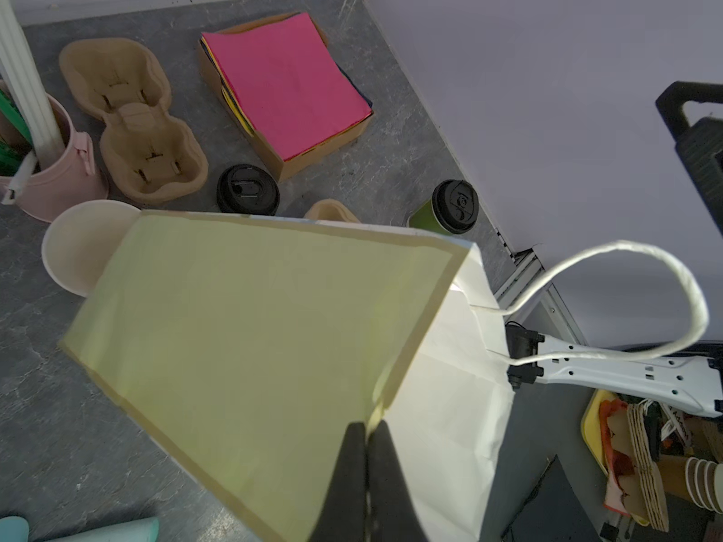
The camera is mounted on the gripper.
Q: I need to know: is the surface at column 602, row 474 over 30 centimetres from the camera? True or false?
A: true
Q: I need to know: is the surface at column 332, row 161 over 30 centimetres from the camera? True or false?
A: true
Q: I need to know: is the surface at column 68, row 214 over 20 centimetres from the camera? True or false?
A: true
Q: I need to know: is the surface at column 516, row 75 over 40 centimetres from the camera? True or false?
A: true
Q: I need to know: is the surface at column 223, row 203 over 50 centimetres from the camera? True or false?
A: false
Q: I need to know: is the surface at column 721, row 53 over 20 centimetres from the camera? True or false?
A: true
